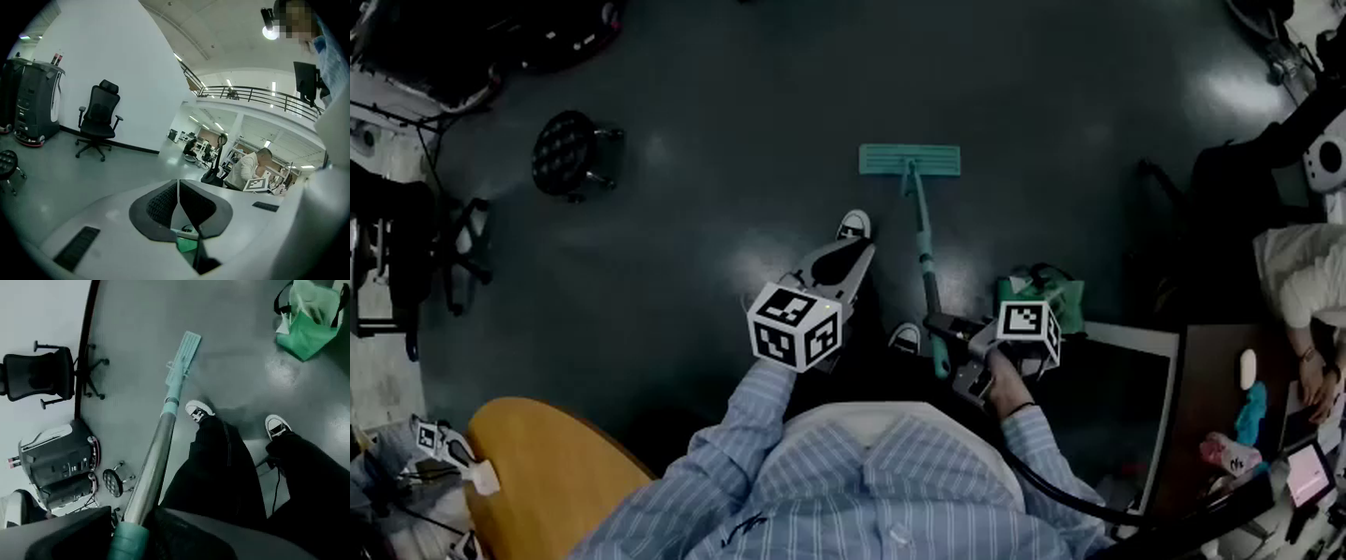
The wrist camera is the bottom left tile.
[request] Is pixel (62, 331) or pixel (253, 399) the nearer one?
[reply] Pixel (253, 399)
[request] Figure out the depth difference between pixel (169, 330) and the closer pixel (242, 413)
[reply] 146 millimeters
[request] Checking: how far is pixel (132, 349) from my camera right now?
[reply] 1099 millimeters
[request] I'm trying to figure out if pixel (91, 308) or pixel (73, 412) is closer to the camera. Which?
[reply] Pixel (91, 308)
[request] For the log: distance between pixel (73, 412) and pixel (169, 330)?
[reply] 1875 millimeters
